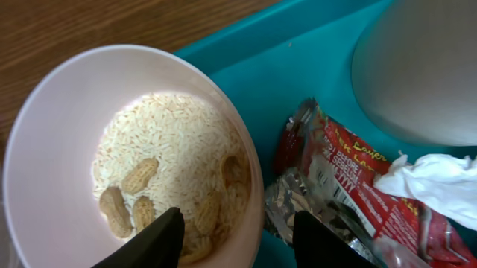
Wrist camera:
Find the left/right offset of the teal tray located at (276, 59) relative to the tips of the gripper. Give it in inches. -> 0.8 in right
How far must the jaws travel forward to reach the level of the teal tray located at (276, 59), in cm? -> around 6.4 cm
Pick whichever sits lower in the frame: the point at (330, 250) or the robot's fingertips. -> the point at (330, 250)
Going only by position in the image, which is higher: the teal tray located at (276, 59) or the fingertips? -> the teal tray located at (276, 59)
